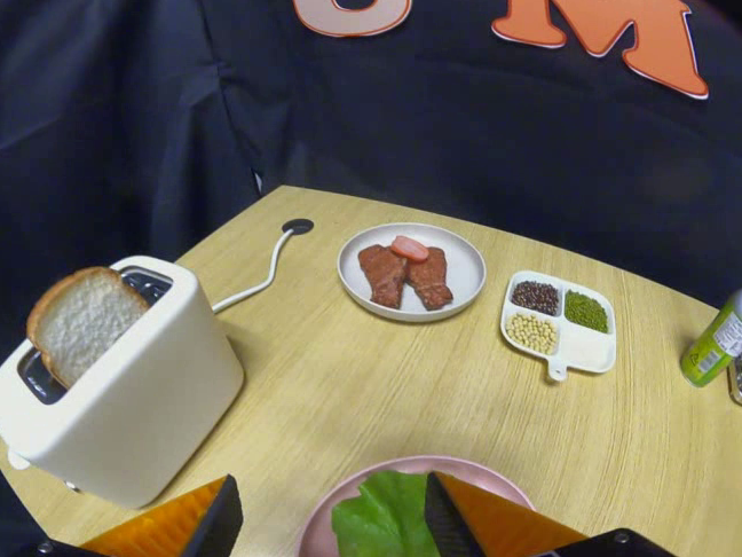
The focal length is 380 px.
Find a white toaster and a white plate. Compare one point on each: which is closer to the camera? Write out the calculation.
White toaster: at (111, 432), depth ≈ 22.9 cm
White plate: at (463, 258), depth ≈ 51.1 cm
Comparison: 22.9 < 51.1
Closer: white toaster
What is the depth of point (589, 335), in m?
0.38
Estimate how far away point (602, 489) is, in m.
0.27
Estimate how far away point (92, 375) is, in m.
0.22
